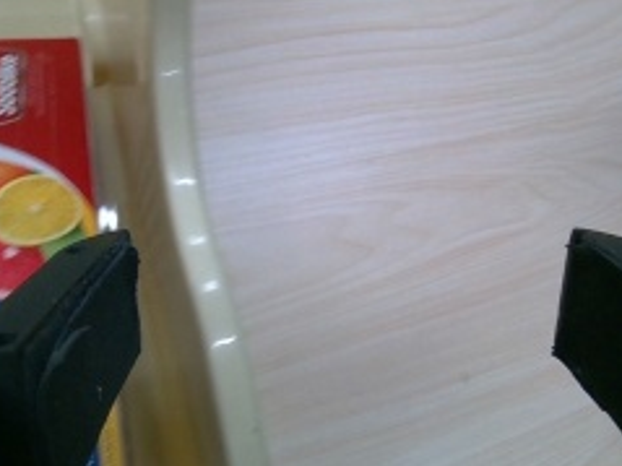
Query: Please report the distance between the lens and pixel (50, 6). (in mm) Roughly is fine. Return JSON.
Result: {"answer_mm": 292}
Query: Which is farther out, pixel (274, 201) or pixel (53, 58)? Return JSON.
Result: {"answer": "pixel (274, 201)"}
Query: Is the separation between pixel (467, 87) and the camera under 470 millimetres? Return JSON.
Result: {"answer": true}
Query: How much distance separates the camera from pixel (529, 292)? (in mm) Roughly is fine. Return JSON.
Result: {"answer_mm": 359}
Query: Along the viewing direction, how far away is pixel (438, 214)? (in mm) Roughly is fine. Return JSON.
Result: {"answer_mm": 347}
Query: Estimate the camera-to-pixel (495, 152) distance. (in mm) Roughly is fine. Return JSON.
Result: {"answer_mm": 367}
